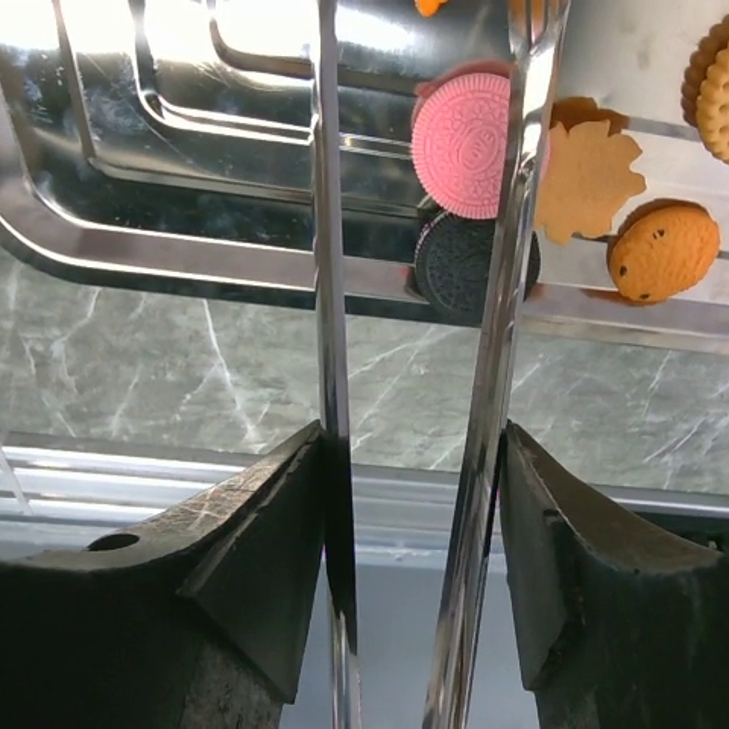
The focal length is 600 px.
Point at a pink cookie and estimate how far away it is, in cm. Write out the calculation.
Pixel: (462, 142)
Opposite edges: (453, 212), (463, 76)
Size in pixels = sqrt((463 - 453)**2 + (212 - 76)**2) = 136 px
Actual size ~ 4.2 cm
Depth = focal length * actual size / size in pixels = 600 * 4.2 / 136 = 18.5 cm
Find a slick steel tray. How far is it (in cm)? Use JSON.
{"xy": [29, 213], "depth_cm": 21.1}
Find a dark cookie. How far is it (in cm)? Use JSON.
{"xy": [454, 266], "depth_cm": 21.8}
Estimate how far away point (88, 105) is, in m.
0.191
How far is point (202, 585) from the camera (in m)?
0.069
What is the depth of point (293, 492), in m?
0.110
